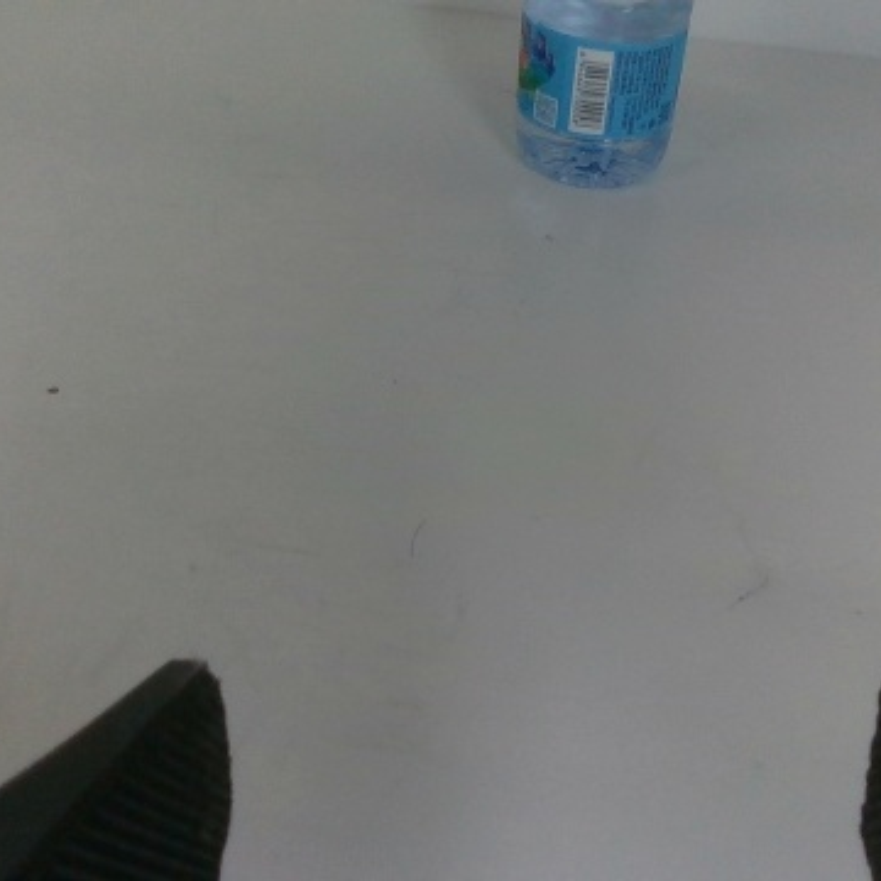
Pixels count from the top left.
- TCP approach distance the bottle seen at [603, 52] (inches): 14.2
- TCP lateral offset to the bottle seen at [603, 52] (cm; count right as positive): 3.3
